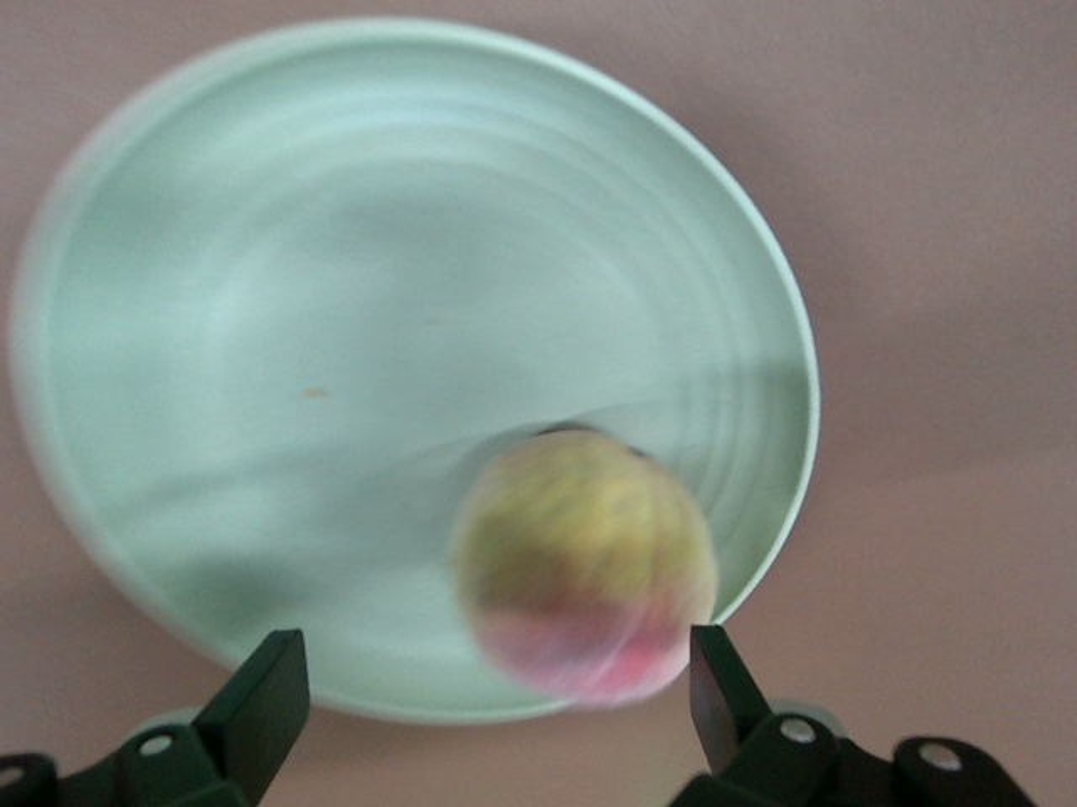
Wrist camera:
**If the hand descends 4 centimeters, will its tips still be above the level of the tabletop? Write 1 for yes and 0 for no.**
1

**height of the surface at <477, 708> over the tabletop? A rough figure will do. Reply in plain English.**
The surface at <477, 708> is 2 centimeters above the tabletop.

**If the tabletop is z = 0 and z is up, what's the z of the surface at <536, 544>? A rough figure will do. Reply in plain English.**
Measured up from the tabletop, the surface at <536, 544> is at 5 centimeters.

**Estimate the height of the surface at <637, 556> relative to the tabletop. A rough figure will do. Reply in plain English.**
The surface at <637, 556> is 5 centimeters above the tabletop.

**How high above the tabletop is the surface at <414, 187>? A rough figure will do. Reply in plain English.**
The surface at <414, 187> is 0 centimeters above the tabletop.

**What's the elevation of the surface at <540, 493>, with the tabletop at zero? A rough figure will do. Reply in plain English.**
Measured up from the tabletop, the surface at <540, 493> is at 4 centimeters.

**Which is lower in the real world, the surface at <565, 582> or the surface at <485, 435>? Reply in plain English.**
Of the surface at <565, 582> and the surface at <485, 435>, the surface at <485, 435> is lower.

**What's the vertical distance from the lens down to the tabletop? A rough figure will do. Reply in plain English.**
The camera is 19 centimeters above the tabletop.

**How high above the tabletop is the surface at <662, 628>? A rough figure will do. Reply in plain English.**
Measured up from the tabletop, the surface at <662, 628> is at 6 centimeters.

